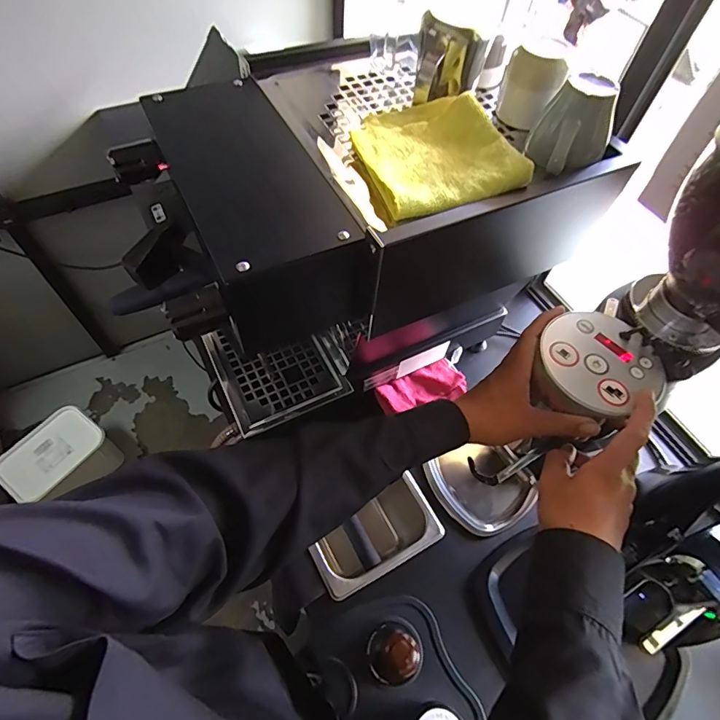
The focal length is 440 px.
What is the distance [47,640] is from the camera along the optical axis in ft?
0.749

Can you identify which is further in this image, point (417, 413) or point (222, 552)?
point (417, 413)

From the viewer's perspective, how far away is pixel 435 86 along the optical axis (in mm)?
507

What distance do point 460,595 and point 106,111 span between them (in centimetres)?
132.1

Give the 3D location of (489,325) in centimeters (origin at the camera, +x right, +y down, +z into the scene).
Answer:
(21.0, -5.6, 72.2)

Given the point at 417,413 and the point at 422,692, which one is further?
the point at 422,692

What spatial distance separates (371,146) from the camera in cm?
44.8

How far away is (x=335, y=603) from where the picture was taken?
563mm

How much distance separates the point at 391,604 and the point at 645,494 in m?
0.357

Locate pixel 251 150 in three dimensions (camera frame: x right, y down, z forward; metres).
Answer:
(-0.135, -0.259, 0.549)

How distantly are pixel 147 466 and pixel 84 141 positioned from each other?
115.2 cm

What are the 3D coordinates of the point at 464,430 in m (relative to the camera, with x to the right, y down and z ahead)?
(0.108, 0.073, 0.459)

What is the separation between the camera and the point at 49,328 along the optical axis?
1.512 meters

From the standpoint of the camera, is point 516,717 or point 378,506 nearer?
point 516,717

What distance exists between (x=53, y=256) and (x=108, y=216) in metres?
0.196

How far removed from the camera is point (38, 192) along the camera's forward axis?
1.186 m

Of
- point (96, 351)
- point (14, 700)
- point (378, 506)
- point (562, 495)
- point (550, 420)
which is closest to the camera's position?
point (14, 700)

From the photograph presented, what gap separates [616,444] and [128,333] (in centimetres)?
174.8

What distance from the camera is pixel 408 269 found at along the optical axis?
1.383 ft

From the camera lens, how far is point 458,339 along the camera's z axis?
0.712 meters

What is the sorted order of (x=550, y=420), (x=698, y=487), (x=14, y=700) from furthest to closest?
(x=698, y=487) > (x=550, y=420) > (x=14, y=700)

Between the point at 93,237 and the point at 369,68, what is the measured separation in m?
1.040

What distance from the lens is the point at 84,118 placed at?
46.04 inches
